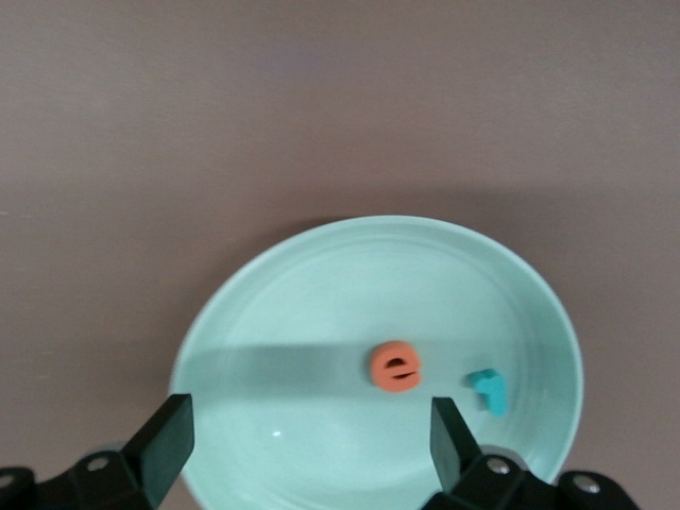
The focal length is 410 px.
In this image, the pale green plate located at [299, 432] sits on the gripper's left.
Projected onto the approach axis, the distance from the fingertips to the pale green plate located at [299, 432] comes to 5.4 cm.
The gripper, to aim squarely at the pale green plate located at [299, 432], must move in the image down.
